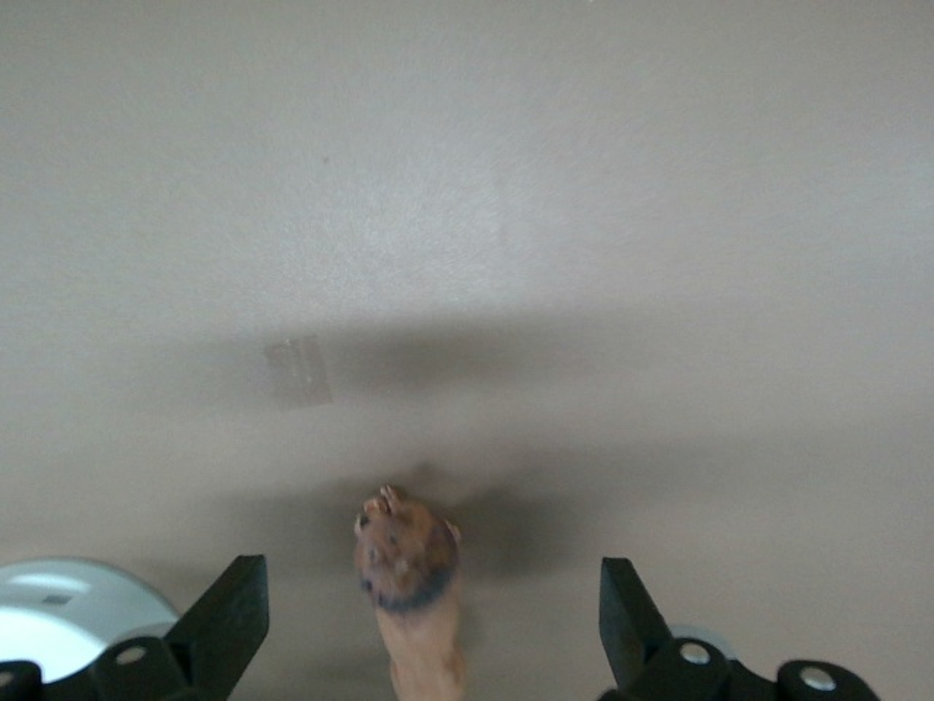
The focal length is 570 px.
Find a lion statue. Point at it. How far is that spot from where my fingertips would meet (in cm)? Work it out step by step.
Where the fingertips would meet: at (436, 570), depth ≈ 16.4 cm
Lion statue: at (412, 577), depth ≈ 20.3 cm
Ahead = object depth - fingertip depth = 20.3 - 16.4 = 3.9 cm
Right of the fingertips ≈ -1.1 cm
Down from the fingertips ≈ 1.7 cm
Total distance = √(ahead² + right² + down²) = √(3.9² + (-1.1)² + 1.7²) = 4.4 cm
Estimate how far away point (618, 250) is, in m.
0.230
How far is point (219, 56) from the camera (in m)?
0.210
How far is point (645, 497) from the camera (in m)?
0.250
